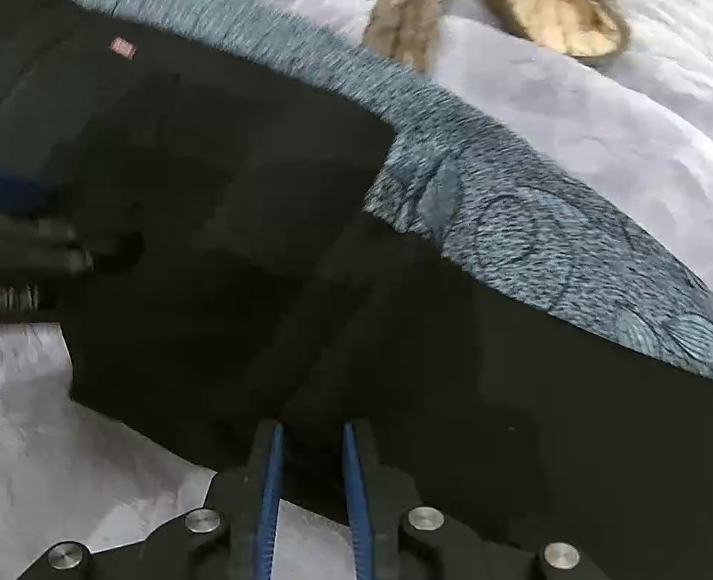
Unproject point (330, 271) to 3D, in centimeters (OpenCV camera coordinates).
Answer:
(-1.0, -0.7, 17.4)

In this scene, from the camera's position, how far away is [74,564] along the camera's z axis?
0.058 metres

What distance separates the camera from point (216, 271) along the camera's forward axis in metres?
0.172

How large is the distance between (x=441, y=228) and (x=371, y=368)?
6.4 cm

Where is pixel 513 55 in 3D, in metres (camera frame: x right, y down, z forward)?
(0.095, -0.138, 0.230)

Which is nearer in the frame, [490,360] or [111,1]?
[490,360]

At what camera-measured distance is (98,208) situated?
180 millimetres

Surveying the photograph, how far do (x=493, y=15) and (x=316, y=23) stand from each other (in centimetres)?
11.3

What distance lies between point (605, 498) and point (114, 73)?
319 millimetres

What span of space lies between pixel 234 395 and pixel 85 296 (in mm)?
78

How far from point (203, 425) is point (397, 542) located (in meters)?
0.104

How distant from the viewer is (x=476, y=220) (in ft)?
0.598

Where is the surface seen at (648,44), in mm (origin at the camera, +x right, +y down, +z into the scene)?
(235, -195, 262)

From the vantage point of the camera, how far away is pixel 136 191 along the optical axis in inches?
7.21

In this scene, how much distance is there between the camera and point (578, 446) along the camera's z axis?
15.8 centimetres

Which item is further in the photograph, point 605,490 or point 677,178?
point 677,178

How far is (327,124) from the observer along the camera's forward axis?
196 millimetres

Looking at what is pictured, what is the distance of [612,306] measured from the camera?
17.4 centimetres

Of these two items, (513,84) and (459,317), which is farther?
(513,84)

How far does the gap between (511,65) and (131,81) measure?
21.1 centimetres

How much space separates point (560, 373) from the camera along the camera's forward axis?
166 millimetres
